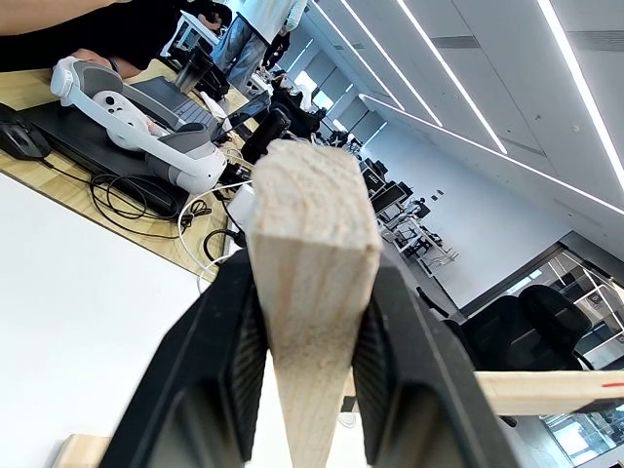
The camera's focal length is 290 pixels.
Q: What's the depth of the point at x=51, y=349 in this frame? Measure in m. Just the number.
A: 0.273
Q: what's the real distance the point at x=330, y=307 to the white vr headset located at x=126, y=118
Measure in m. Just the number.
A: 0.615
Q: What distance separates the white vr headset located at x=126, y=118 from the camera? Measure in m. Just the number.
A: 0.528
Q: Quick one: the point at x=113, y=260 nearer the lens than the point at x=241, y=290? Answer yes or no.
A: no
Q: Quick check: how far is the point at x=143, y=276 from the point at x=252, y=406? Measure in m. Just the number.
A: 0.402
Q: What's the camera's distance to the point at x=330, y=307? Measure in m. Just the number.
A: 0.066
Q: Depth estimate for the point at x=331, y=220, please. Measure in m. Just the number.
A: 0.061
